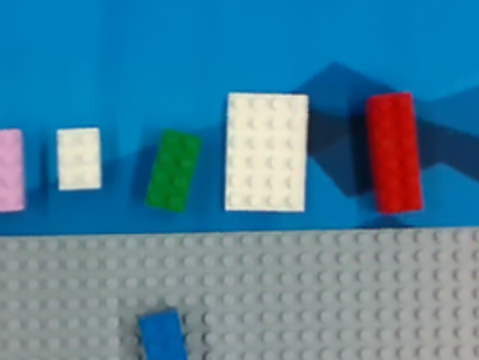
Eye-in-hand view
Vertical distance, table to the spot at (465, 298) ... 0.0 cm
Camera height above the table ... 33.6 cm
